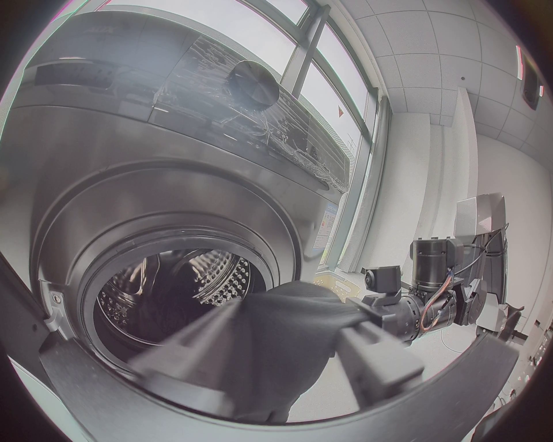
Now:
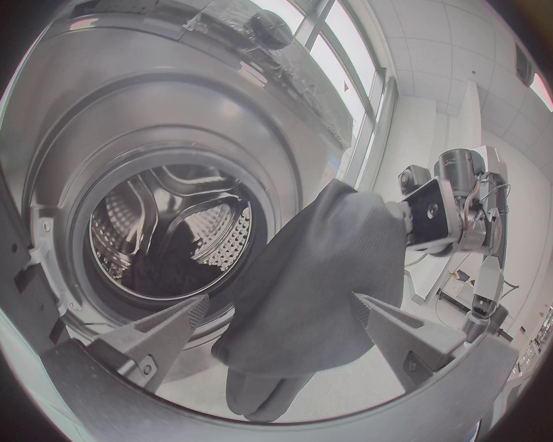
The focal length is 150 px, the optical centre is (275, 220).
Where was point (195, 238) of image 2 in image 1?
[198, 277]
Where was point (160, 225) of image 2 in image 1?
[163, 267]
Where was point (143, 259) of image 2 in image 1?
[147, 301]
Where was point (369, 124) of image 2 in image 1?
[365, 145]
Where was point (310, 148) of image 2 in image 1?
[304, 204]
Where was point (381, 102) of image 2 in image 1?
[376, 123]
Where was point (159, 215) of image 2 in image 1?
[161, 258]
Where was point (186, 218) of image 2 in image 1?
[187, 261]
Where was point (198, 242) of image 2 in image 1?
[201, 280]
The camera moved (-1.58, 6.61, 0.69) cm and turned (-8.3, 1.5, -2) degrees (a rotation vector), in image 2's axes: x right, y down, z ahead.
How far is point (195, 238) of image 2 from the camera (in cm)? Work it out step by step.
Match in image 1: (198, 277)
Lens distortion: too large to triangulate
Depth ≈ 48.7 cm
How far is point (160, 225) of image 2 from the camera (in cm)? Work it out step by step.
Match in image 1: (163, 267)
Lens distortion: too large to triangulate
Depth ≈ 37.2 cm
